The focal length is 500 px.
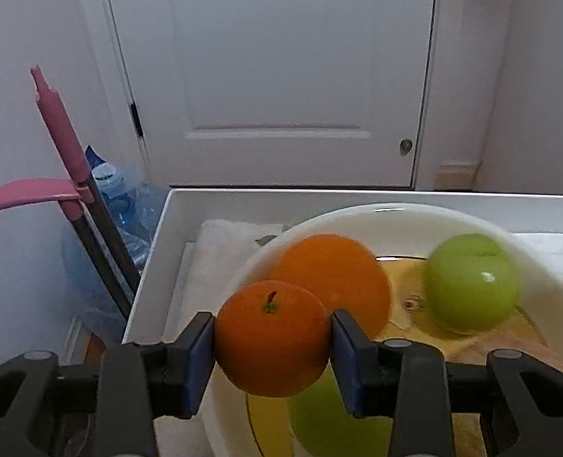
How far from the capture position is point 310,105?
1.259 metres

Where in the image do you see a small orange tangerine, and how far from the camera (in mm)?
(272, 338), 134 mm

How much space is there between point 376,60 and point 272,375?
3.716 feet

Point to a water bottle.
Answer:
(120, 215)

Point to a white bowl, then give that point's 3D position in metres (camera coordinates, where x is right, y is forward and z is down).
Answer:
(560,292), at (0.152, 0.242, 0.036)

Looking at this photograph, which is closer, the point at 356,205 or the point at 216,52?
the point at 356,205

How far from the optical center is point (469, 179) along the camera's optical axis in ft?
4.596

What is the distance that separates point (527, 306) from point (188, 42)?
107.1 centimetres

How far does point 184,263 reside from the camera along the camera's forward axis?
0.960 feet

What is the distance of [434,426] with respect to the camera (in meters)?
0.072

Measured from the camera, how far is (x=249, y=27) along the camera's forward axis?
110.5cm

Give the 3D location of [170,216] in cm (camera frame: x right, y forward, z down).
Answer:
(-6.5, 29.0, -0.7)

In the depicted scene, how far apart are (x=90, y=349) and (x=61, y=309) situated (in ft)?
0.407

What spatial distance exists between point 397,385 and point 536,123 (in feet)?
3.385

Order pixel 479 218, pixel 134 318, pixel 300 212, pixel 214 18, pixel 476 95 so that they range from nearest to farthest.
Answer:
pixel 134 318 → pixel 479 218 → pixel 300 212 → pixel 214 18 → pixel 476 95

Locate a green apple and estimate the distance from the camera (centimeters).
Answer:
(473, 290), 23.0 centimeters

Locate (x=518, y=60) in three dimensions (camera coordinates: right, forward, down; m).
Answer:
(0.548, 1.017, -0.382)

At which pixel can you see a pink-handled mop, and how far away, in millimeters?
(65,148), 395 millimeters

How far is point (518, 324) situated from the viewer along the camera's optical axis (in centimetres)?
25.5

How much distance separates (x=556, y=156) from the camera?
87.2 centimetres

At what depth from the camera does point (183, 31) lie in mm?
1120

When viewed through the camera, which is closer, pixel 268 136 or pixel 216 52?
pixel 216 52
